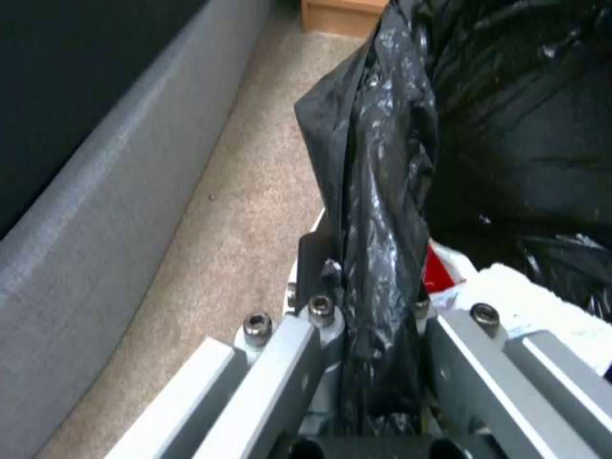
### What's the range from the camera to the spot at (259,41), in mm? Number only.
796

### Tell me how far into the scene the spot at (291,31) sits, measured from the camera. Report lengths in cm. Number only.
81

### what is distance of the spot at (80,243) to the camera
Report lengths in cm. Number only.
36

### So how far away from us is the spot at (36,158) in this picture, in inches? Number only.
13

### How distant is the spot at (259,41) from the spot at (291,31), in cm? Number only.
9

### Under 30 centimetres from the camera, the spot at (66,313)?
no

